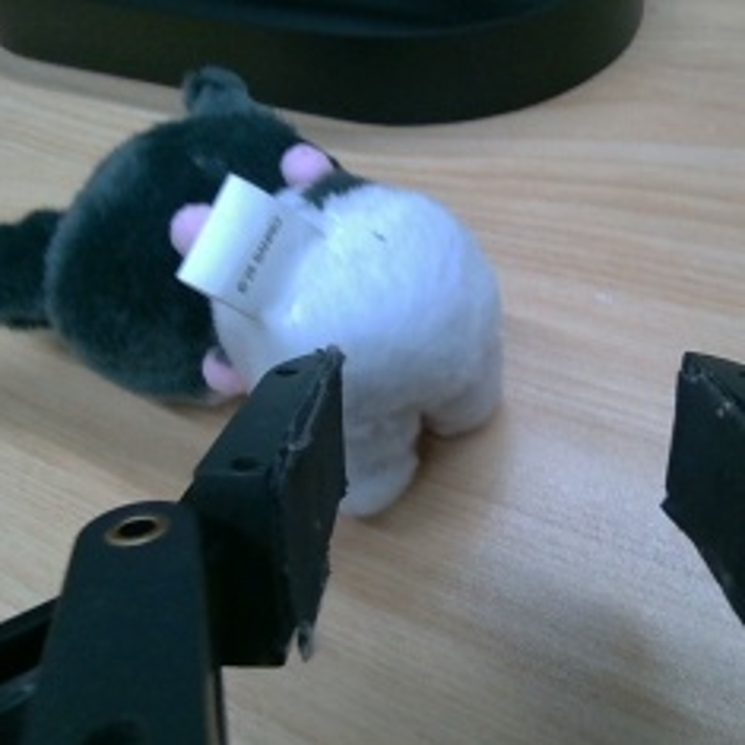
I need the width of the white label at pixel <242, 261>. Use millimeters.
roughly 14 mm

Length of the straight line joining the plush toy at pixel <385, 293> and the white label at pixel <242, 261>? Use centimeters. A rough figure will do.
Just about 2 cm.

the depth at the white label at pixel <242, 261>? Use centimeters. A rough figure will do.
The white label at pixel <242, 261> sits about 11 cm away.

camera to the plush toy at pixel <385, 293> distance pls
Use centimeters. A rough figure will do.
Close to 11 cm.

